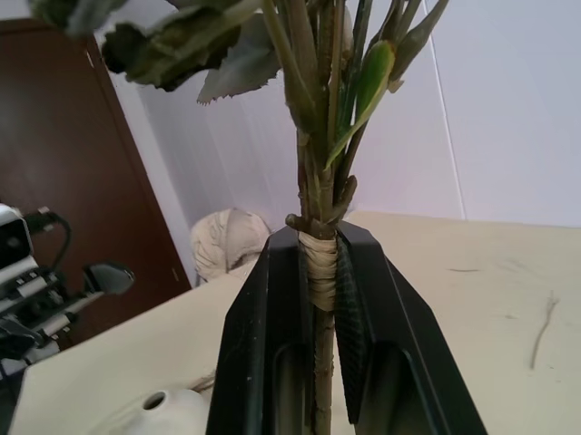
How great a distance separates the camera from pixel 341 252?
0.08 metres

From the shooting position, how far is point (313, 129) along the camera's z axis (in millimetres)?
69

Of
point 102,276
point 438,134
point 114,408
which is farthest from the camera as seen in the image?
point 438,134

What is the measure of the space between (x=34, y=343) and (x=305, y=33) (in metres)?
0.31

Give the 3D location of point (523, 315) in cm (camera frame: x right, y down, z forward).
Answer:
(26.8, 11.3, 39.7)

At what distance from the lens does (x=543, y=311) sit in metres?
0.39

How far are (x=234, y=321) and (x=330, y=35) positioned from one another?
5.6cm

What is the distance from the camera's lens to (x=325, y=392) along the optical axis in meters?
0.10

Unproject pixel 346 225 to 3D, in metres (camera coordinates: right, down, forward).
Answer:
(0.014, 0.002, 0.084)

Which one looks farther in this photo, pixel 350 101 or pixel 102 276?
pixel 102 276

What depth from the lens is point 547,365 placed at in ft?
1.07

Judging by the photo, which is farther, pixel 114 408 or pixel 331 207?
pixel 114 408

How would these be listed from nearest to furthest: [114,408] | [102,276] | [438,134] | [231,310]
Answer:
[231,310]
[102,276]
[114,408]
[438,134]

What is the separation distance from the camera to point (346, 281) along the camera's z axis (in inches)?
2.85

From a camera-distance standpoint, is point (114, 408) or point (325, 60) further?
point (114, 408)

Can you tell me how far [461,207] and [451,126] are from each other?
157 mm

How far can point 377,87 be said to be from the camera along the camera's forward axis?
2.58 inches

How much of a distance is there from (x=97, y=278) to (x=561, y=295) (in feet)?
1.61

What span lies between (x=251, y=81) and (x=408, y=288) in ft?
0.19

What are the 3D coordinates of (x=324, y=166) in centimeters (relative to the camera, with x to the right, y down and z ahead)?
(0.8, -1.0, 7.3)

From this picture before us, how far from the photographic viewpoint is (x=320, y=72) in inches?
2.71

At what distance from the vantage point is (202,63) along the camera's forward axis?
7.4cm
